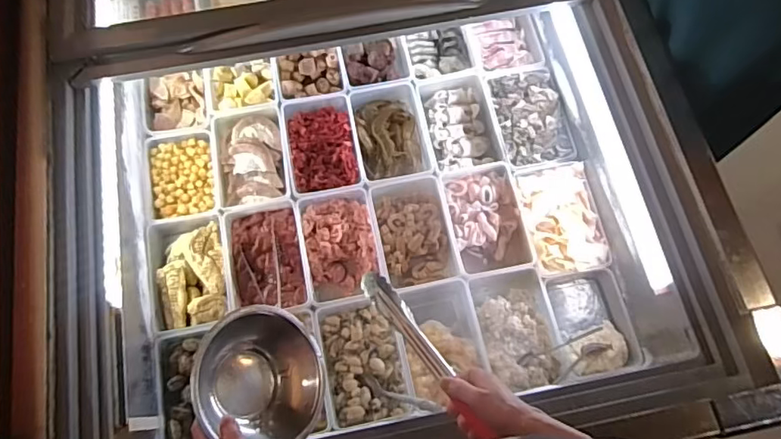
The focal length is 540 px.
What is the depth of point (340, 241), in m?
0.878
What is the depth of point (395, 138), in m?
0.943
